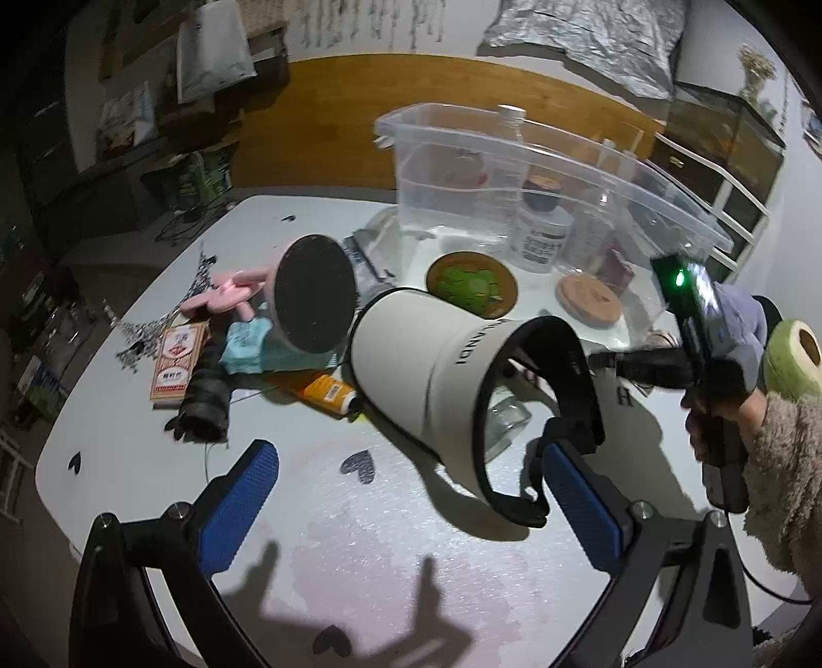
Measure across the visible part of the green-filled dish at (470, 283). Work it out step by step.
Actual span ≈ 9.3 cm
Edge pixels: (433, 263), (517, 301)
Span in pixels = √((517 - 433)² + (301 - 263)²) = 92 px
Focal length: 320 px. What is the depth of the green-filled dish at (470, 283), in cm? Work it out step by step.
Depth = focal length · actual span / span in pixels = 320 · 9.3 / 92 = 32.3 cm
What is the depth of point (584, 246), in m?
0.253
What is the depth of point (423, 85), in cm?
75.9
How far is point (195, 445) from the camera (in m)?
0.236
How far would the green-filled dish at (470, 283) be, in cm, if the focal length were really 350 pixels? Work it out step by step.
Depth = focal length · actual span / span in pixels = 350 · 9.3 / 92 = 35.4 cm
